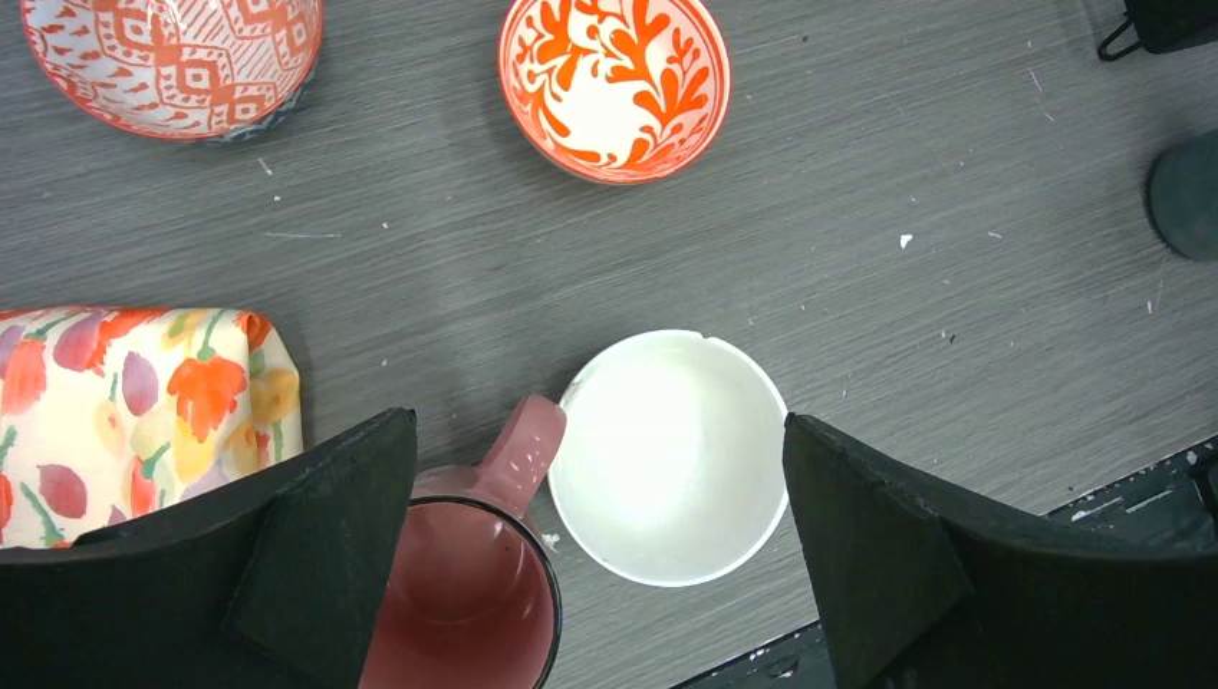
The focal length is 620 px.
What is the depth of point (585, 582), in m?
0.33
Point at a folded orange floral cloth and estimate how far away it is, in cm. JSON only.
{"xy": [129, 402], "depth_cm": 25.9}
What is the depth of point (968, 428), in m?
0.38
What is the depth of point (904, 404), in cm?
37.3
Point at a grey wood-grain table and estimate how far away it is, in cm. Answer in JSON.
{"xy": [935, 214], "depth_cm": 38.7}
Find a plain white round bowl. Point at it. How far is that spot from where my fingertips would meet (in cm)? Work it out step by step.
Where the fingertips would meet: pixel (598, 423), depth ≈ 14.9 cm
Plain white round bowl: pixel (670, 457), depth ≈ 33.5 cm
Forward = object depth − fingertip depth = 33.5 − 14.9 = 18.6 cm
Right of the fingertips ≈ 3.6 cm
Down from the fingertips ≈ 4.1 cm
Straight-line distance = √(forward² + right² + down²) = √(18.6² + 3.6² + 4.1²) = 19.4 cm
